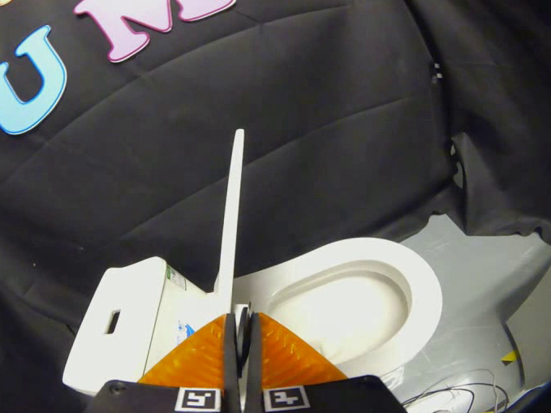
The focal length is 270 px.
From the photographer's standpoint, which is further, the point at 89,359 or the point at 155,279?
the point at 155,279

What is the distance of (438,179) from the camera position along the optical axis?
957 millimetres

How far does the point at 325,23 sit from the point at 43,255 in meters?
1.220

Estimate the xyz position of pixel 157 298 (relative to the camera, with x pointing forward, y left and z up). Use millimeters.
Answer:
(425, 211, -193)

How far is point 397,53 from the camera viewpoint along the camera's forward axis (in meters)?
0.645

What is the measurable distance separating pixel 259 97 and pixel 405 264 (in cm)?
56.1

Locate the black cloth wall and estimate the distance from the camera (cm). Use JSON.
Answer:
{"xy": [172, 153], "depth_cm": 63.9}

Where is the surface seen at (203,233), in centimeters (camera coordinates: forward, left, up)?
(77.3, 21.5, -9.2)

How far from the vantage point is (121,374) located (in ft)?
0.902

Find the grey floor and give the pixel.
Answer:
(479, 274)

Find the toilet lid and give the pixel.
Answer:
(230,217)

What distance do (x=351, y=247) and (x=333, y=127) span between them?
0.395 metres

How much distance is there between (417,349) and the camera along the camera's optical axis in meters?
0.317

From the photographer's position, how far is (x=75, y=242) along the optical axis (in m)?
0.657

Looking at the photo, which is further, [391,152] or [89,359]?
[391,152]

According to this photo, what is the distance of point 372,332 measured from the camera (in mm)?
507

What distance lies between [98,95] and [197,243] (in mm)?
573

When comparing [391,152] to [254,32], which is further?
[391,152]

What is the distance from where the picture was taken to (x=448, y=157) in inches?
36.04

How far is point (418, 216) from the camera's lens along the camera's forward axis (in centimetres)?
101.0
